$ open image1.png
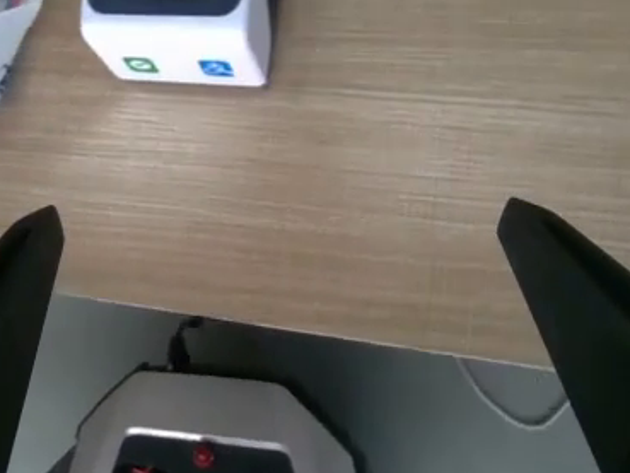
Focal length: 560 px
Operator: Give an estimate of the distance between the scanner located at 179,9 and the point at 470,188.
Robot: 176 millimeters.
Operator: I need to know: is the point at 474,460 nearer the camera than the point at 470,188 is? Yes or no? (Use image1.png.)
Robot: No.
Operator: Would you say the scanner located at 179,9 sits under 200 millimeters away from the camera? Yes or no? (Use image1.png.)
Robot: No.
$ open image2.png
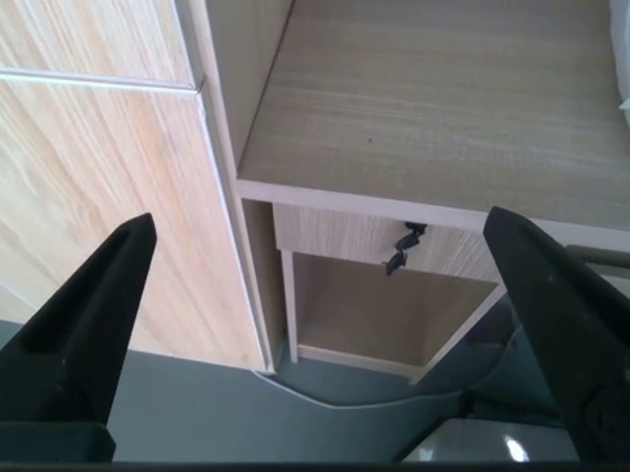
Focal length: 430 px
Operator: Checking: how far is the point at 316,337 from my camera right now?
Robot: 952 millimeters.
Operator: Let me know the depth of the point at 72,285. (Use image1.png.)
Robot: 327 millimeters.
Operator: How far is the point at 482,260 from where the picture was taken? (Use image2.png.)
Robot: 492 millimeters.
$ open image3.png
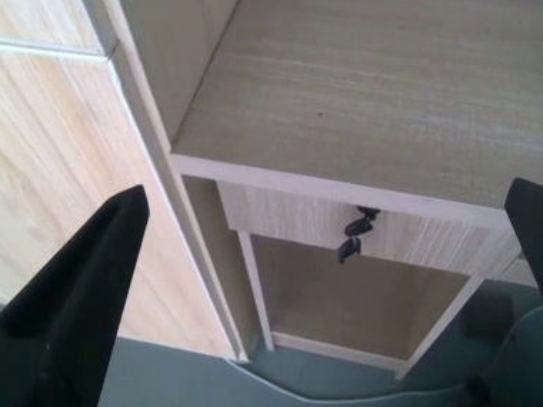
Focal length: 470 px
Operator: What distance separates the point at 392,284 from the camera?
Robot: 972 millimeters.
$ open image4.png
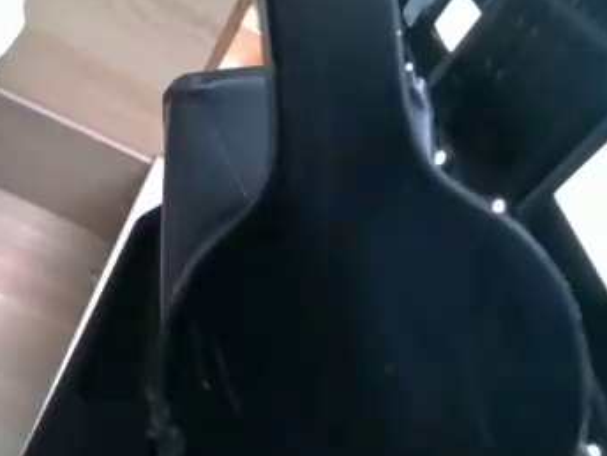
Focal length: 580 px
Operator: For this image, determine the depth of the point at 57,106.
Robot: 730 millimeters.
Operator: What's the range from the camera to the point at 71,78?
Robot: 713 millimeters.
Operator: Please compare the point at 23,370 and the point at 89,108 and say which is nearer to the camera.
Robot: The point at 23,370.
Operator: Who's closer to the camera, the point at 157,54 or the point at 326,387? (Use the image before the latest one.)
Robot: The point at 157,54.
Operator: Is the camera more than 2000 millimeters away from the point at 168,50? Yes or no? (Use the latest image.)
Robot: No.
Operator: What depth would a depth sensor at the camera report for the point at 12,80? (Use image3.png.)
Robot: 349 millimeters.
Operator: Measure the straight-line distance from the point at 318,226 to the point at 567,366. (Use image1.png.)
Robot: 216 millimeters.
